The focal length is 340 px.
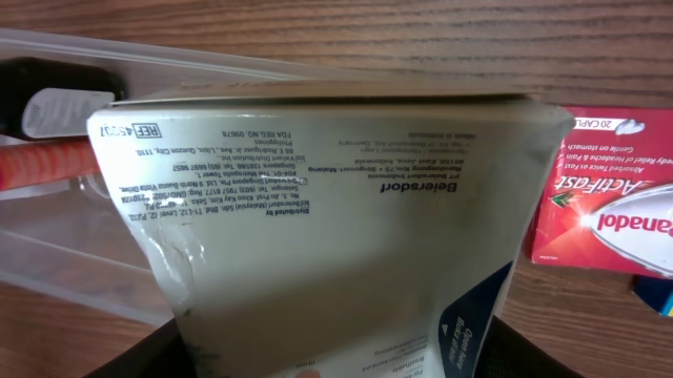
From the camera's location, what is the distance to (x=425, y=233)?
68 millimetres

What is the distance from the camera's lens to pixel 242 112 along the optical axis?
2.24 inches

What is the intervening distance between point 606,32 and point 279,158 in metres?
0.219

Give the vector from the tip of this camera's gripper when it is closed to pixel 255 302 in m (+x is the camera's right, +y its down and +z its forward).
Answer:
(-0.017, -0.010, -0.021)

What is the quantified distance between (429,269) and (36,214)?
377 millimetres

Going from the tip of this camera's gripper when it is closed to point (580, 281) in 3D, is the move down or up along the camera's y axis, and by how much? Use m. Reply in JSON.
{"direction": "down", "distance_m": 0.026}

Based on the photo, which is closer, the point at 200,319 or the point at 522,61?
the point at 200,319

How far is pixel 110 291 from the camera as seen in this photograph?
0.311 m

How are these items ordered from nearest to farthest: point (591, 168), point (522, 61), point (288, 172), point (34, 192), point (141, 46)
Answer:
point (288, 172), point (591, 168), point (522, 61), point (141, 46), point (34, 192)

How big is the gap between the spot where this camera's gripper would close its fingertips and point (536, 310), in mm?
199

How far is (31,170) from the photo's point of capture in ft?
0.715

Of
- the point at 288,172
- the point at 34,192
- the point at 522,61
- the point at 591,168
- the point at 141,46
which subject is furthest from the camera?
the point at 34,192

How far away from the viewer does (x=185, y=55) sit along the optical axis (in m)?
0.243

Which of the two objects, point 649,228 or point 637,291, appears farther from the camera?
point 637,291

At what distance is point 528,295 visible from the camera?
0.749ft

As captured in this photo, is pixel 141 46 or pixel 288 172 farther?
pixel 141 46

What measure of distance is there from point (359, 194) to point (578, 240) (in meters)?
0.180

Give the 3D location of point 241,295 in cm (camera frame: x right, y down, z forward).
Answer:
(-2.0, 2.3, 7.3)

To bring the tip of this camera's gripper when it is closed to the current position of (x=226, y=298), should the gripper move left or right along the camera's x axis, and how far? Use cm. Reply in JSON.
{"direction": "left", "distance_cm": 2.3}

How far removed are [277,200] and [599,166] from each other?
7.30 inches

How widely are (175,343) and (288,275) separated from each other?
2.5 cm

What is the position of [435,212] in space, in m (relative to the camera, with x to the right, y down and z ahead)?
(0.020, 0.005, 0.066)

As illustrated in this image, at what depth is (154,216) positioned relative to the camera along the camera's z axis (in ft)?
0.216

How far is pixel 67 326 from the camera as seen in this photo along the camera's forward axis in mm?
334

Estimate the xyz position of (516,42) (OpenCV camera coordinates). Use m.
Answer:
(0.107, -0.085, 0.197)

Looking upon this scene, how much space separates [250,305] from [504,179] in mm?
57

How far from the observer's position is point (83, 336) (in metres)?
0.332
